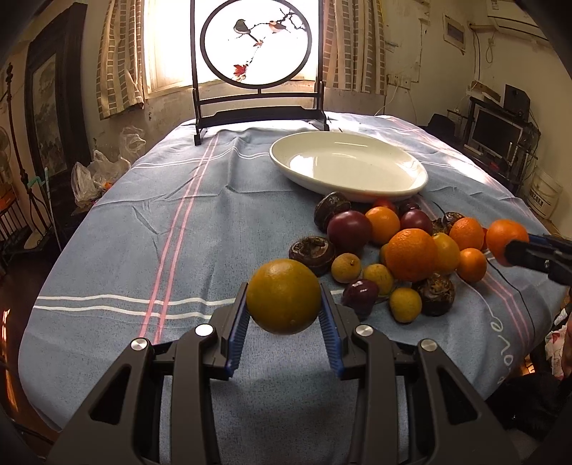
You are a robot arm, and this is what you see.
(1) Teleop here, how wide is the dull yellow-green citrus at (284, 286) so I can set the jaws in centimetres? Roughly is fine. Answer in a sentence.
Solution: I'd estimate 3 cm.
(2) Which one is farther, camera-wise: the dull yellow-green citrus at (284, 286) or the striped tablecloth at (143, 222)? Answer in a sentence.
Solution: The more distant is the striped tablecloth.
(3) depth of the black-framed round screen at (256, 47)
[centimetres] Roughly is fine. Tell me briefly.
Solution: Looks like 41 cm.
